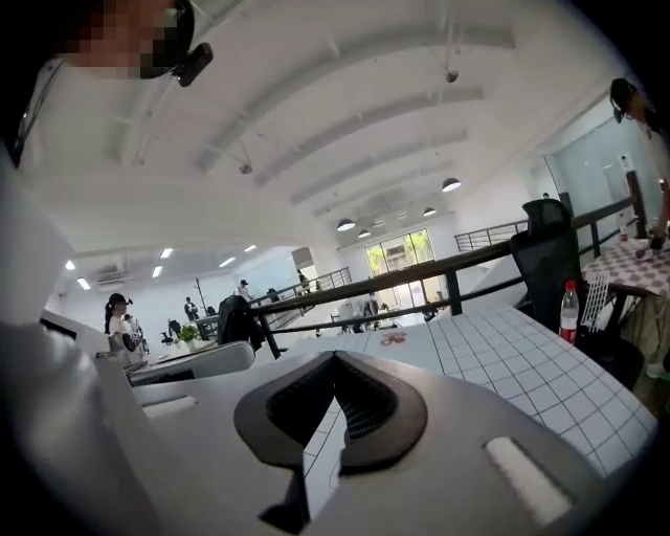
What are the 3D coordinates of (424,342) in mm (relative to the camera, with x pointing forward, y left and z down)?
(565, -361, 300)

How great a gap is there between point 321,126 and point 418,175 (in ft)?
11.052

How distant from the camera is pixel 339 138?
8.333 feet

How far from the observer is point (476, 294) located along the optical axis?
701mm

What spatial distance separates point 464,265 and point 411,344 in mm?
506

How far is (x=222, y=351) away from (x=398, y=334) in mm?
742

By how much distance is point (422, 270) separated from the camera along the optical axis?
777 mm

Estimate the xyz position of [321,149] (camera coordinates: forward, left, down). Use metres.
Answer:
(2.794, 0.293, -2.476)

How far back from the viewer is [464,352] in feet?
1.363

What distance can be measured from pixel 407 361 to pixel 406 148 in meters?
4.627

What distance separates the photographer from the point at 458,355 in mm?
417

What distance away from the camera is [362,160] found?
3.556 meters

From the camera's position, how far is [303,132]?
2369 millimetres

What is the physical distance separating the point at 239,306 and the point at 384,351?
42.93 inches

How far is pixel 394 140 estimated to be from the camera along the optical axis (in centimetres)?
299.8

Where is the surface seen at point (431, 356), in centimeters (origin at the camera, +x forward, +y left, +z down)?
(47.2, -33.9, 30.9)

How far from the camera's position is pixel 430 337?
0.580 meters
